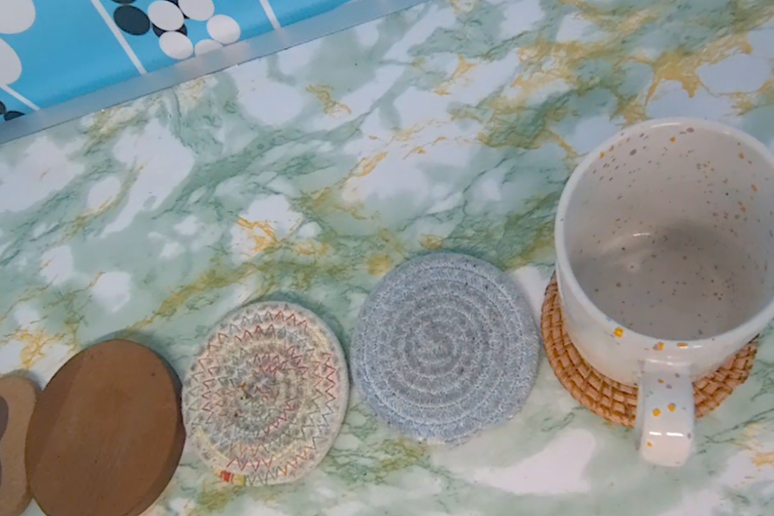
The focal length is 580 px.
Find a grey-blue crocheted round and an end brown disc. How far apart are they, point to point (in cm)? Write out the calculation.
Grey-blue crocheted round: at (447, 346), depth ≈ 33.1 cm
End brown disc: at (104, 441), depth ≈ 35.9 cm
Difference in the image plane ≈ 21.6 cm
Depth difference = 35.9 - 33.1 = 2.8 cm
Straight-line distance = √(difference in the image plane² + depth difference²) = √(21.6² + 2.8²) = 21.8 cm
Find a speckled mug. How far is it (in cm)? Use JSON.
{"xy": [680, 219], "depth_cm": 29.4}
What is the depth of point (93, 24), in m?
0.442
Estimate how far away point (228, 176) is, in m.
0.406
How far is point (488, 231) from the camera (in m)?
0.352
